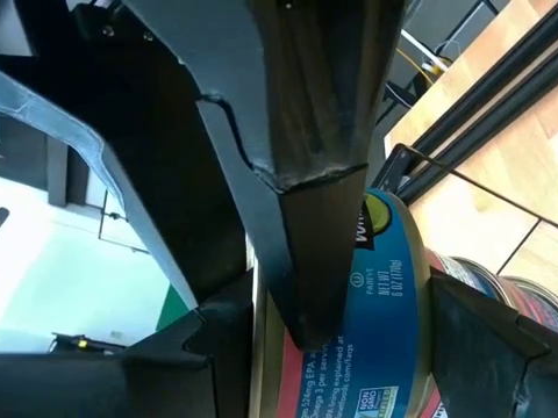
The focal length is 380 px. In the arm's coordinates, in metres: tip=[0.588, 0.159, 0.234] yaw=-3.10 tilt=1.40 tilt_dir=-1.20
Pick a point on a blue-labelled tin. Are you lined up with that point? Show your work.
Blue-labelled tin: at (386, 303)
Going straight down, the gripper lands at: (348, 278)
Gap right in the image ≈ 0.014 m
Gap up in the image ≈ -0.018 m
Image right, in the arm's axes = (cos(yaw), sin(yaw)) = (cos(-3.10), sin(-3.10)) = (-0.999, -0.042)
Image up, in the arm's axes = (-sin(yaw), cos(yaw)) = (0.042, -0.999)
Move = gap right * image right + gap up * image up = 0.014 * (-0.999, -0.042) + (-0.018) * (0.042, -0.999) = (-0.015, 0.017) m
Goal = tip + move = (0.588, 0.159) + (-0.015, 0.017) = (0.573, 0.176) m
Distance to move = sqrt((-0.015)^2 + 0.017^2) = 0.023 m
Lined up (within 0.02 m)? 0.023 >= 0.02, so no
